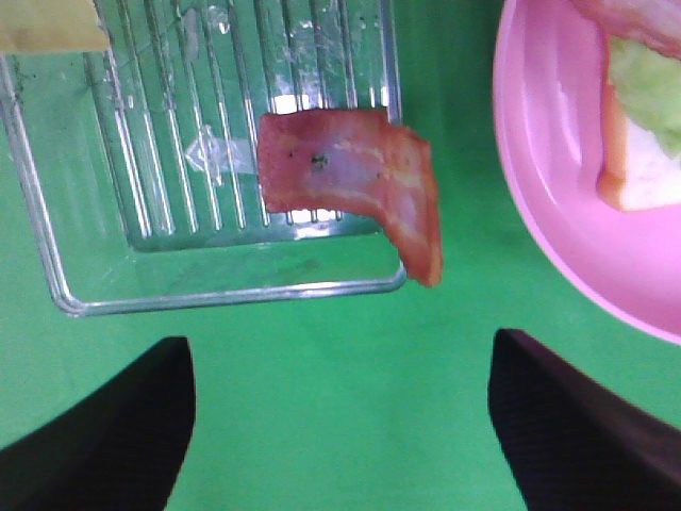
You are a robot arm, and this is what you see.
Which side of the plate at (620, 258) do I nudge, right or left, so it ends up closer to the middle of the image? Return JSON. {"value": "right"}
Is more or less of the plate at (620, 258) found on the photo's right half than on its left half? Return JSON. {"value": "more"}
